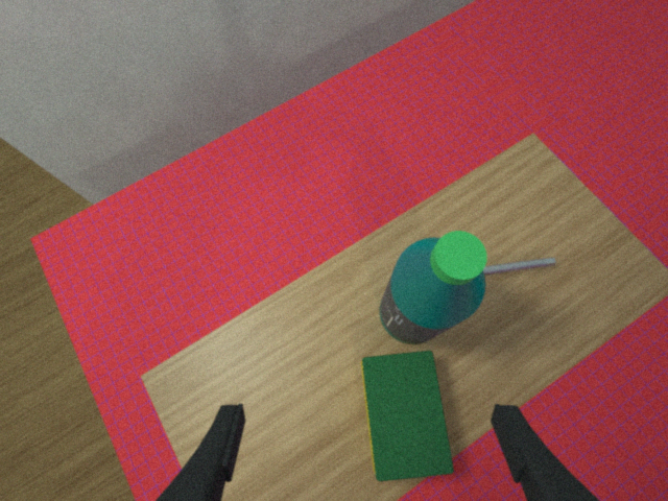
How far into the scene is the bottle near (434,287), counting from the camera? Around 247 mm
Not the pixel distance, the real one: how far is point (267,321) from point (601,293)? Around 344 mm
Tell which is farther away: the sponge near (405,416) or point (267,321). Point (267,321)
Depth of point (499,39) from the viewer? Around 517 mm
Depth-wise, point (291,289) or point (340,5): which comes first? Point (291,289)
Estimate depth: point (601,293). Around 400 mm
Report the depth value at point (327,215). Around 439 mm
